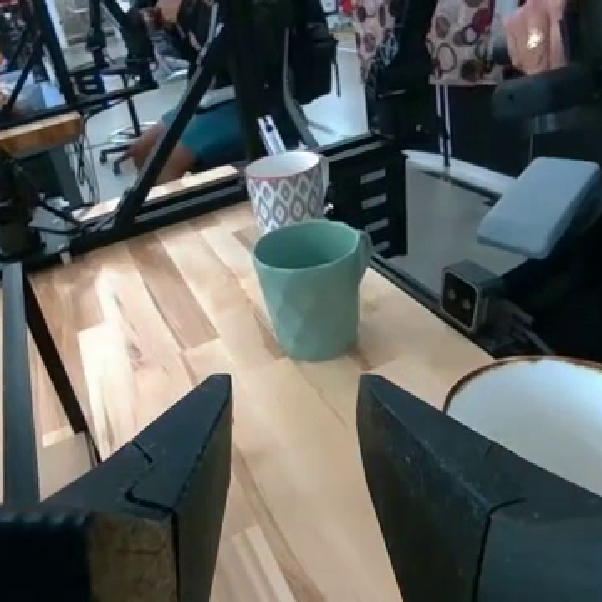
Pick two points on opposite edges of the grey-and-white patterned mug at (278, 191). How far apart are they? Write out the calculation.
True span ≈ 8.8 cm
Endpoints: (251, 199), (327, 177)
Span in pixels = √((327 − 251)² + (199 − 177)²) = 79 px
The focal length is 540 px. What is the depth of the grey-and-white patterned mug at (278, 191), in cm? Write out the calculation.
Depth = focal length × true span ÷ span in pixels = 540 × 8.8 ÷ 79 = 60.2 cm
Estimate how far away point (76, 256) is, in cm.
75.4
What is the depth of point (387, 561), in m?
0.309
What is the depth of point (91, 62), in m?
2.407
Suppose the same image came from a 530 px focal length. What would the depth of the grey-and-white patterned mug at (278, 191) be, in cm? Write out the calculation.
Depth = focal length × true span ÷ span in pixels = 530 × 8.8 ÷ 79 = 59.0 cm
